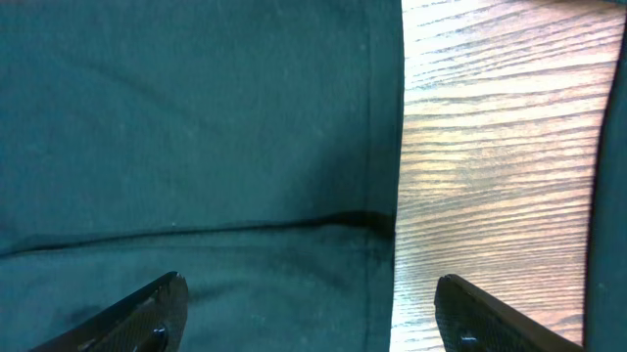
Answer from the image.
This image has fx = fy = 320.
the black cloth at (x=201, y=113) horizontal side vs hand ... Left.
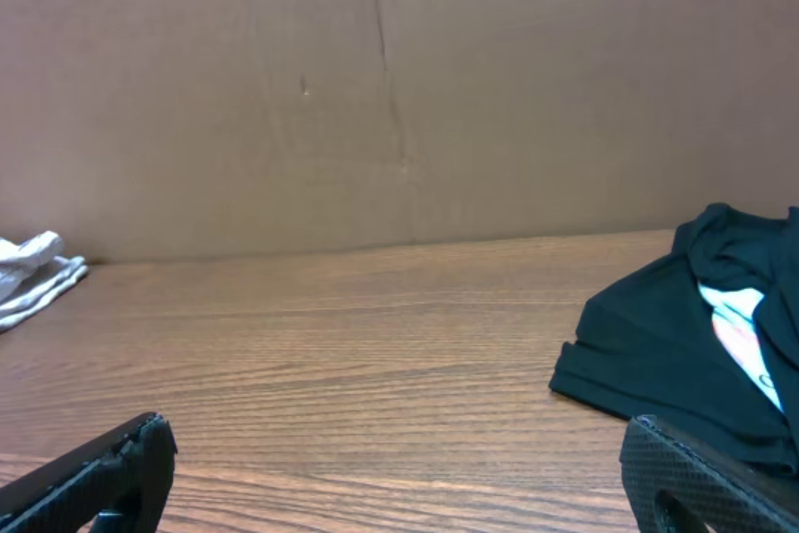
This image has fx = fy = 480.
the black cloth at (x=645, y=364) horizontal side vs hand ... Right.
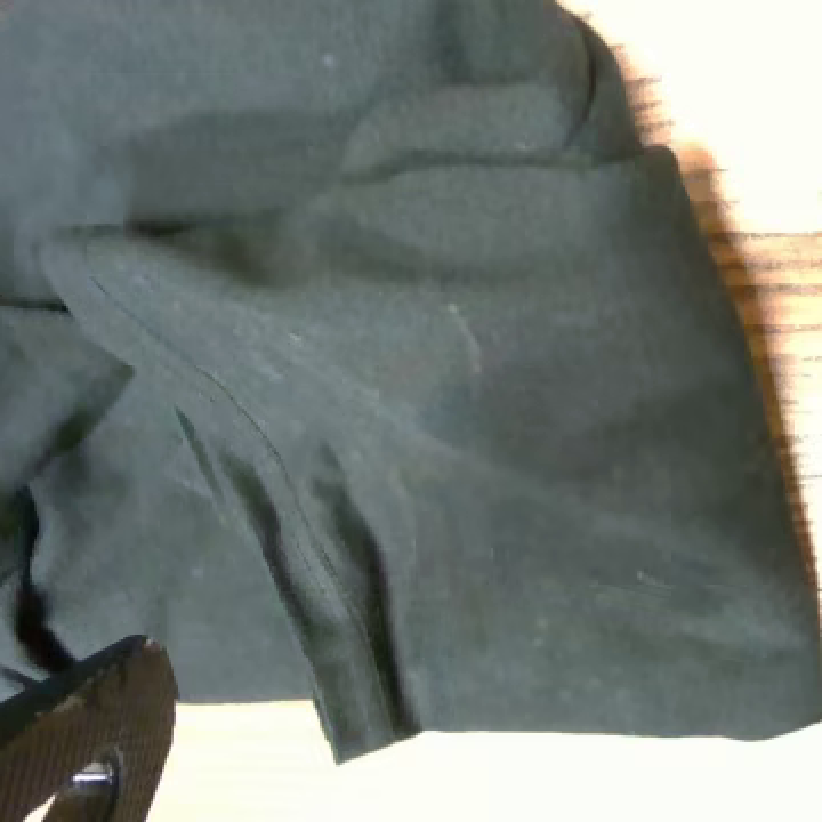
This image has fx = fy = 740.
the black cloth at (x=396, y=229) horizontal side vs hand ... Left.
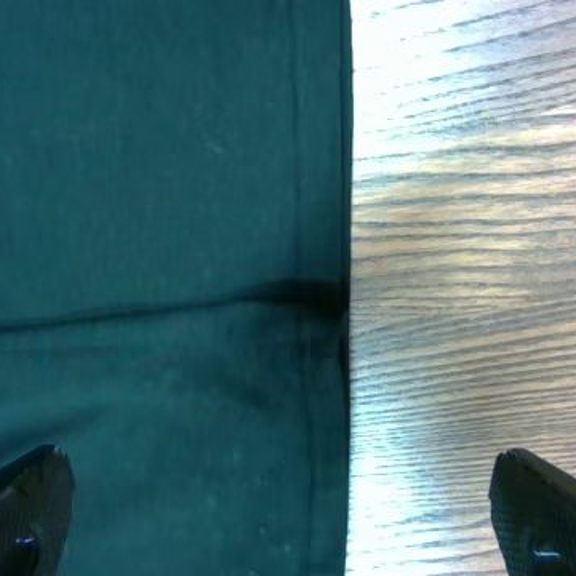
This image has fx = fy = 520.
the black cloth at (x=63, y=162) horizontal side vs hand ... Left.
